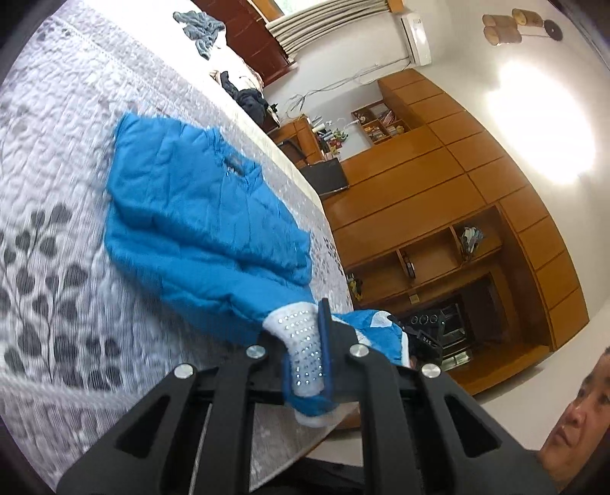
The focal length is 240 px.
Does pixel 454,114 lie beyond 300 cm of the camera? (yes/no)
no

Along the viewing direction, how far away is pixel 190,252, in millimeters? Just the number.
261

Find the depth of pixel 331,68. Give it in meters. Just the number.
2.369

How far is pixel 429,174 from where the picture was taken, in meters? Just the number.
1.803

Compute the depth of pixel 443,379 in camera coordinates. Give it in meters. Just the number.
0.061

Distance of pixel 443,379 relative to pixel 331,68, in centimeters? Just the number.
336.2

